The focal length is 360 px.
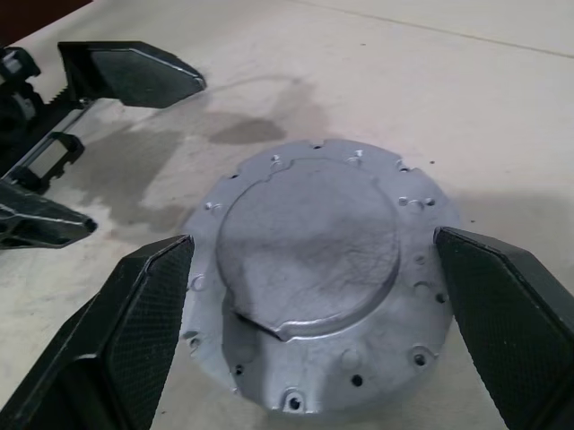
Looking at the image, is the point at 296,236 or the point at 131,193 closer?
the point at 296,236

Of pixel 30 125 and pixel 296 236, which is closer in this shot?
pixel 296 236

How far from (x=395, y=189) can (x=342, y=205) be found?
0.020m

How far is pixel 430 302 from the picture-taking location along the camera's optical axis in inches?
3.69

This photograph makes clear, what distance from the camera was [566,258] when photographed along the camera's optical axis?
0.413 ft

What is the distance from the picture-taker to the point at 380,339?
91 mm

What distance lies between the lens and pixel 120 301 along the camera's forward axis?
0.065m

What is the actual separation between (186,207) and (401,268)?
128mm

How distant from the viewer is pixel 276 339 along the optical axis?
0.329ft

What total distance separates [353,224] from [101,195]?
17.4 centimetres

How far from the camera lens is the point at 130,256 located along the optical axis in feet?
0.263

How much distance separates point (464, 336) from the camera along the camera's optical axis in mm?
83

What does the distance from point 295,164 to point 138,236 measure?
10.5 centimetres

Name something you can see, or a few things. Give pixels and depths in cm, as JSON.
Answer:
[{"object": "grey metal lid", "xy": [314, 260], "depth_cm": 10.4}]

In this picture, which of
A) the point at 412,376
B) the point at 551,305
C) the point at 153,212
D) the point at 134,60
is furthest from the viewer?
the point at 153,212

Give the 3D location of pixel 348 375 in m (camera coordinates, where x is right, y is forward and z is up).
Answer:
(0.017, 0.089, -0.041)

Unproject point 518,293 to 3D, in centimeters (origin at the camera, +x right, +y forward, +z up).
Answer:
(4.5, 6.6, -1.5)

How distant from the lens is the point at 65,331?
60mm
